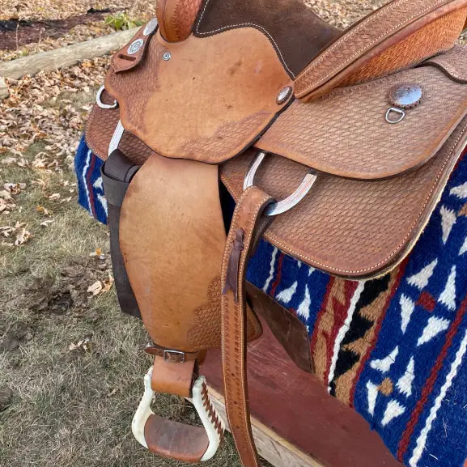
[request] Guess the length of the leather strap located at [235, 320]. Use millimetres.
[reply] About 387 mm
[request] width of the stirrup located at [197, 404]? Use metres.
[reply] About 0.146 m
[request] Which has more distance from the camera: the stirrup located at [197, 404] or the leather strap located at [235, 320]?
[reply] The stirrup
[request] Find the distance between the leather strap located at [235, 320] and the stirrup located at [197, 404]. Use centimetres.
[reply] About 26.0 cm
